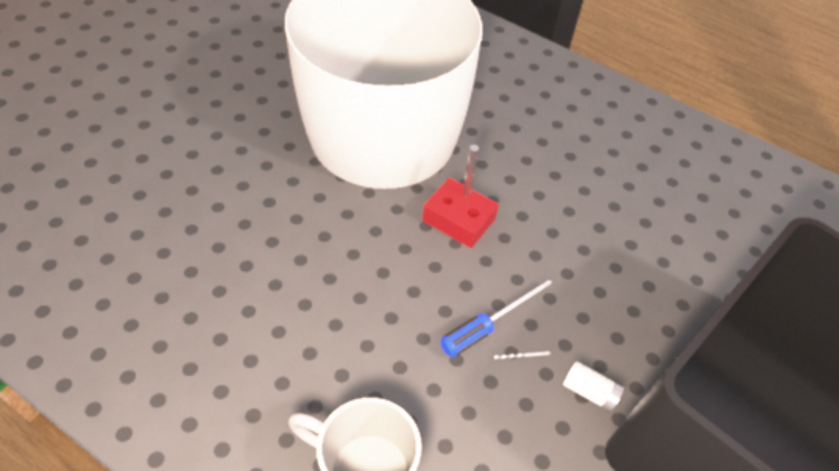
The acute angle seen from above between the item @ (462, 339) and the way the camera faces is 50 degrees.
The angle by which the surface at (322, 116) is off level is 87 degrees.
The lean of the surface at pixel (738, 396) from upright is 90 degrees.
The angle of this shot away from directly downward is 38 degrees.
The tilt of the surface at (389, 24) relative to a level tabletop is 87 degrees.
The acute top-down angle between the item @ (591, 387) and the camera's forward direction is 62 degrees.
